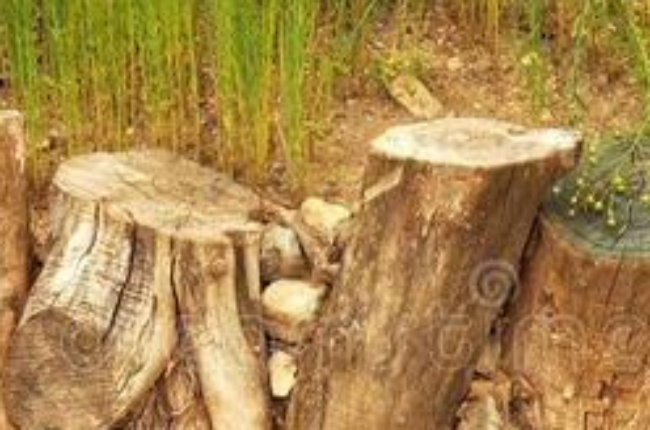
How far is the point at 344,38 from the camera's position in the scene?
4052 mm

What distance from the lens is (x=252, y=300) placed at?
3436mm

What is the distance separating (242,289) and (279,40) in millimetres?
512

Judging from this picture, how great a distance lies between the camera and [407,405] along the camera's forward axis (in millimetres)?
3390

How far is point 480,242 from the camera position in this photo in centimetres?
326

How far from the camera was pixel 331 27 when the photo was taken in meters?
4.11

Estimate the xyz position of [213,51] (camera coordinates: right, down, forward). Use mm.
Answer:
(-182, -267, 3827)

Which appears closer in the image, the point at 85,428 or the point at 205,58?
the point at 85,428

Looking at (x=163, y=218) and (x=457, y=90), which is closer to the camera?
(x=163, y=218)

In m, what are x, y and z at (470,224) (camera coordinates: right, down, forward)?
(0.20, 0.01, 3.23)

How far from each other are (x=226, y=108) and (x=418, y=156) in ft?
2.02

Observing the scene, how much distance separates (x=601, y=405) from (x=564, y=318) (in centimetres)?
15

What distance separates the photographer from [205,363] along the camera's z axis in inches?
134

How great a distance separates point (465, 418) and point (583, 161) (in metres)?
0.43

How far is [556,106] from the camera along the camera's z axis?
4.00 meters

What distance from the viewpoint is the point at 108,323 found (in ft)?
10.9

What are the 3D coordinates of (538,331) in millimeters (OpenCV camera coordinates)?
(307, 167, 3344)

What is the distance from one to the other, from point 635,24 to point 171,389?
95 centimetres

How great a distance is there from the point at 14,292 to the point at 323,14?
0.94m

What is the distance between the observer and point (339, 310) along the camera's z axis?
3372mm
